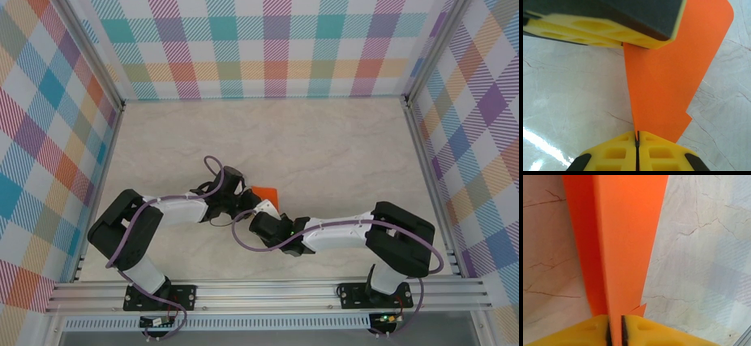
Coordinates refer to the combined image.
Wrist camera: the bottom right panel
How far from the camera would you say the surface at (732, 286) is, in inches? approximately 13.3 inches
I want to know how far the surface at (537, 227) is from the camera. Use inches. approximately 3.4 inches
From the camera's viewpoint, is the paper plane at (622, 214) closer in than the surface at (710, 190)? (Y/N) Y
